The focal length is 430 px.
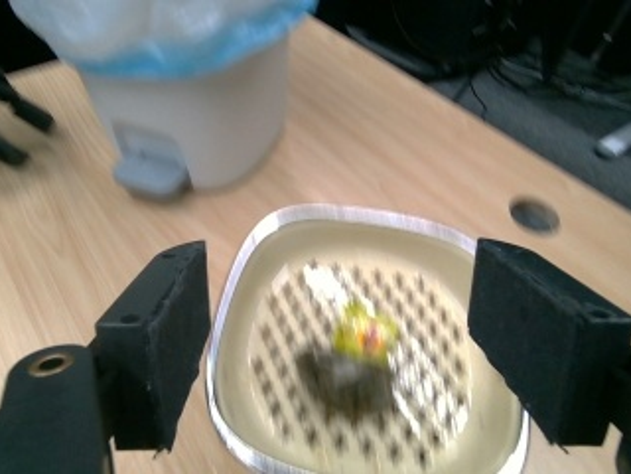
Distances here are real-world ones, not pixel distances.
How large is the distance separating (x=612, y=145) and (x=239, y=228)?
1.635 m

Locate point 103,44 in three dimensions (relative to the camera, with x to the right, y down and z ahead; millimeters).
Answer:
(-149, -135, 296)

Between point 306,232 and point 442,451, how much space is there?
129mm

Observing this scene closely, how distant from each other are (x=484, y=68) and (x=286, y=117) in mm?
1642

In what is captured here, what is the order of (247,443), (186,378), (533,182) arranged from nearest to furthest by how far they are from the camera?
(186,378)
(247,443)
(533,182)

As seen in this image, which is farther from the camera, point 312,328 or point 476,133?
point 476,133

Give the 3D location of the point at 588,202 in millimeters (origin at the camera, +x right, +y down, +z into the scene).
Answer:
(285, -36, 453)

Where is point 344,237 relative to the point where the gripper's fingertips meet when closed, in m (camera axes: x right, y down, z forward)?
(0.011, -0.006, 0.139)

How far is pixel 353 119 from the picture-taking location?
51.8cm

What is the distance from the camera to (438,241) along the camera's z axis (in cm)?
24.2

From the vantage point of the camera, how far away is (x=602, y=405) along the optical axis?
7.1cm

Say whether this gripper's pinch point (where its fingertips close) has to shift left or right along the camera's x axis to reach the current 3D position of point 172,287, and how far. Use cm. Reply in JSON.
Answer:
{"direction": "left", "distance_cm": 3.1}

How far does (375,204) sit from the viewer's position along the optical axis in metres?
0.433

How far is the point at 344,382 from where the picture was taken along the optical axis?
0.683 feet

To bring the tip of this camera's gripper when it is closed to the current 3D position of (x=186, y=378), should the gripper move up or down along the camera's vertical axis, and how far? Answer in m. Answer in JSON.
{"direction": "down", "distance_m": 0.020}

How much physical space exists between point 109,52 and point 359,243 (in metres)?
0.225

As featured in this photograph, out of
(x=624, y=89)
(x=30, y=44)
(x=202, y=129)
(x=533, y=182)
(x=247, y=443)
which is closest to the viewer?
(x=247, y=443)

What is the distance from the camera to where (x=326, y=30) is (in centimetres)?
65.8

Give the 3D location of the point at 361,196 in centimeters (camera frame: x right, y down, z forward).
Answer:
(4.7, -4.1, 43.8)

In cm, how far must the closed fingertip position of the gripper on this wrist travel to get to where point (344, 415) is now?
11.7

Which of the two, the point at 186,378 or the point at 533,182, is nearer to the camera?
the point at 186,378

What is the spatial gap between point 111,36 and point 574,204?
452mm

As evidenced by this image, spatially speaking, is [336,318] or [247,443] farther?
[336,318]

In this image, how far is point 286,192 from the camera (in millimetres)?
435

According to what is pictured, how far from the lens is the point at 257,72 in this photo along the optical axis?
367 millimetres

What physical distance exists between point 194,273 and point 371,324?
0.512 ft

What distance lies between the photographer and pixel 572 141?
160.0 cm
